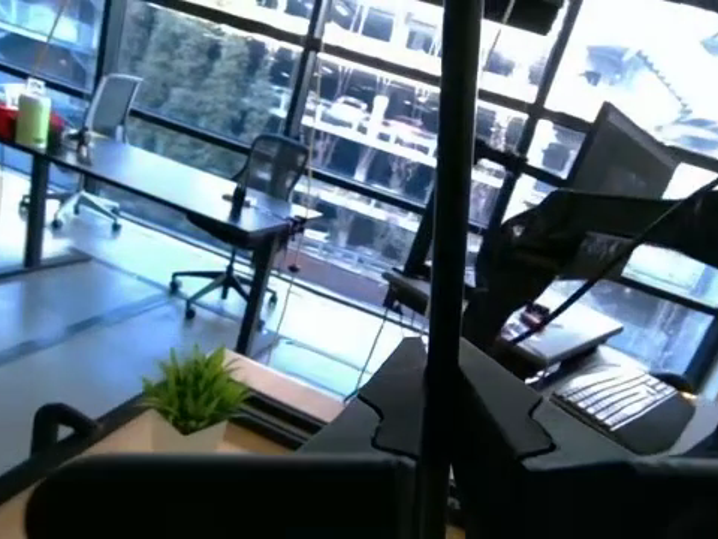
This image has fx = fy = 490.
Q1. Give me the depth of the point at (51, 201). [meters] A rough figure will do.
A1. About 3.7 metres.

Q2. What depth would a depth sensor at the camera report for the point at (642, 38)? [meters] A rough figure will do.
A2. About 2.8 metres.

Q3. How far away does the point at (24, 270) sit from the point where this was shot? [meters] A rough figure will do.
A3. About 2.8 metres.

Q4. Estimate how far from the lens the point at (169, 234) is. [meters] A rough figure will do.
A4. About 3.9 metres.

